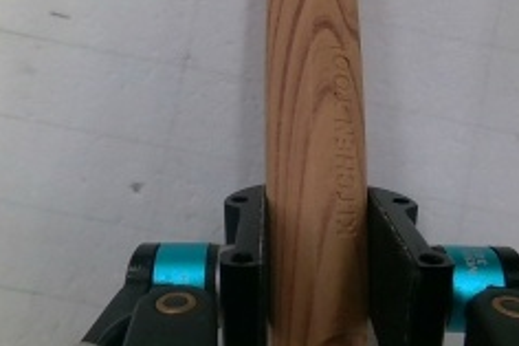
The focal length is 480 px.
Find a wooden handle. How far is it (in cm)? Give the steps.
Pixel: (317, 177)
Endpoints: (267, 175), (366, 175)
Span in the image = 366 - 267 = 99 px
Real span ~ 1.8 cm
Depth = focal length * real span / span in the image = 480 * 1.8 / 99 = 8.7 cm
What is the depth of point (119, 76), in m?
0.111
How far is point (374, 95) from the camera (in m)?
0.112
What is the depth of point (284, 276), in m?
0.082
